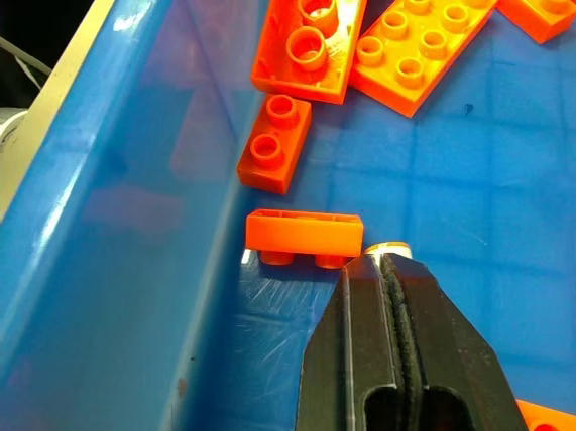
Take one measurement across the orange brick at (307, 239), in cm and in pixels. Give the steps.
True span ≈ 3.5 cm
Opposite edges: (245, 235), (362, 243)
Span in pixels = sqrt((362 - 245)^2 + (243 - 235)^2) = 117 px
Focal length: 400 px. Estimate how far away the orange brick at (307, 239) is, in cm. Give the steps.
Distance = focal length * true span / span in pixels = 400 * 3.5 / 117 = 12.0 cm
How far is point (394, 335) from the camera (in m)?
0.068
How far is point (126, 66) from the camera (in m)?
0.077
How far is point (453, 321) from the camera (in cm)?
6.8
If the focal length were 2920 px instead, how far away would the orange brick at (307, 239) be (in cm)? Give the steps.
Distance = focal length * true span / span in pixels = 2920 * 3.5 / 117 = 87.4 cm
